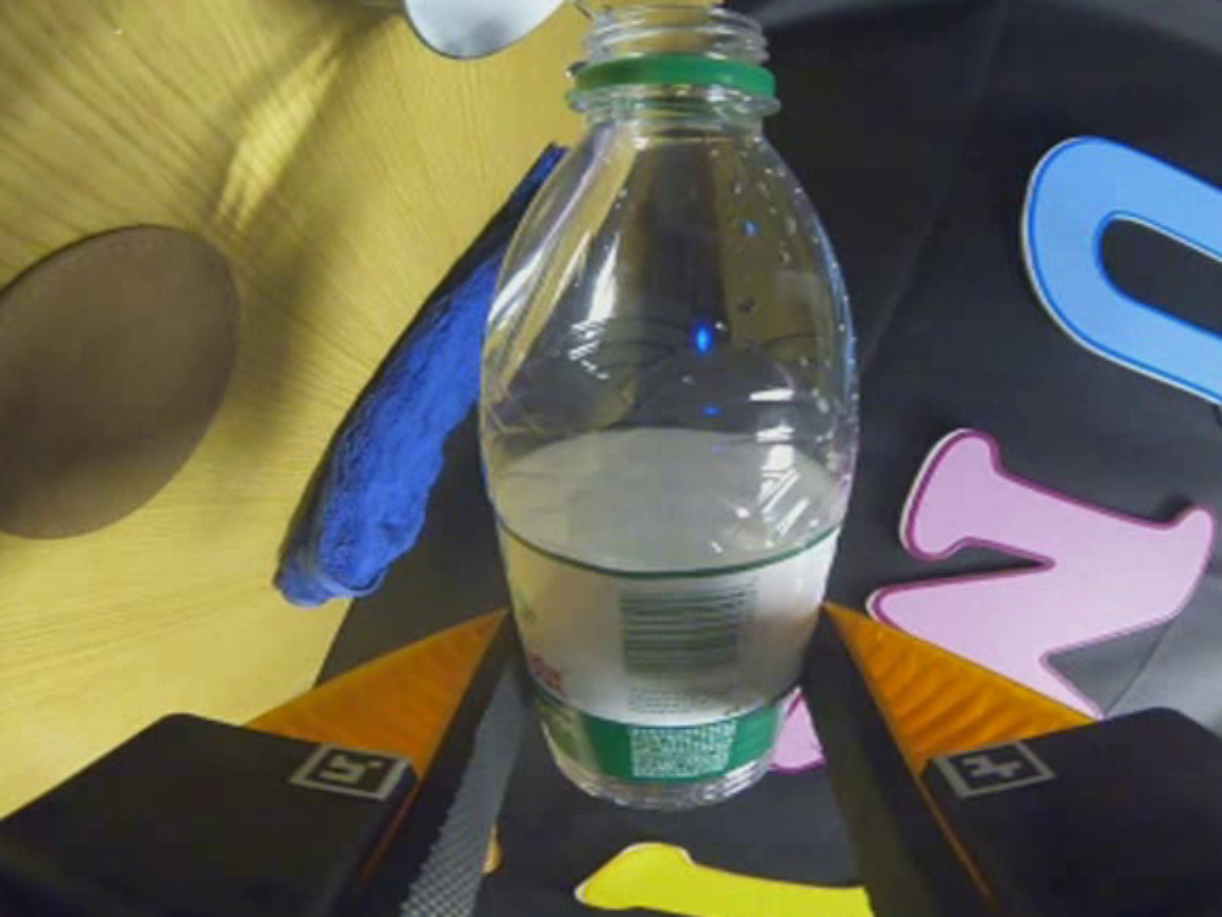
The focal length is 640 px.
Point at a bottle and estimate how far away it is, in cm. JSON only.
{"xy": [666, 329], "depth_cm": 9.0}
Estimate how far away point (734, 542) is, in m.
0.10
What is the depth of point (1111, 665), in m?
0.38
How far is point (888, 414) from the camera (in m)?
0.46
